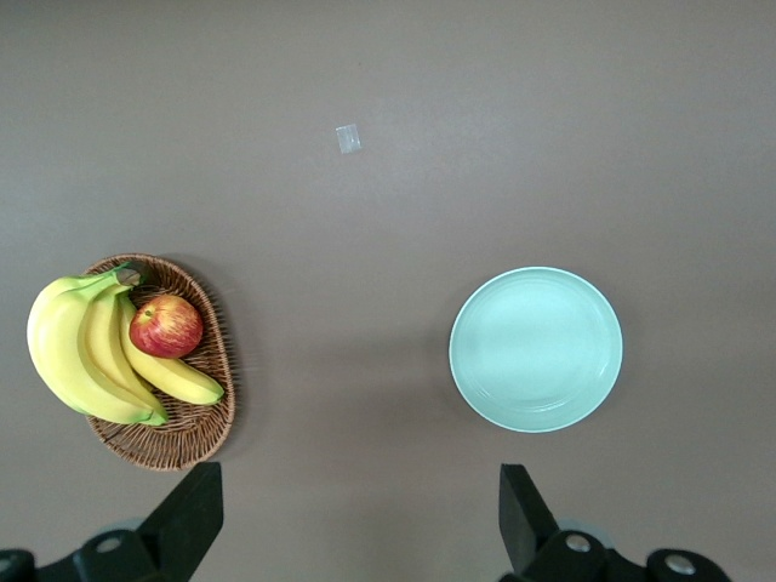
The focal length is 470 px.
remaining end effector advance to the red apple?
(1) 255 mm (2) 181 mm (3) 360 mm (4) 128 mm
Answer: (3) 360 mm
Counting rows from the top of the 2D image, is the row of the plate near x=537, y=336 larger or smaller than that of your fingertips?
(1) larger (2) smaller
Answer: (2) smaller
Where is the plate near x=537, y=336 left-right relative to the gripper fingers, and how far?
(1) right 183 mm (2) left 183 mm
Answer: (1) right 183 mm
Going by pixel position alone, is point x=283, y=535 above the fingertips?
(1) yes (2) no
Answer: (2) no
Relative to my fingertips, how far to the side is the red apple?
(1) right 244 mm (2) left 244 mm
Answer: (2) left 244 mm
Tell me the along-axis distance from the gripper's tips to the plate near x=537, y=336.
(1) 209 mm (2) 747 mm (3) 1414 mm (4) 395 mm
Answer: (4) 395 mm
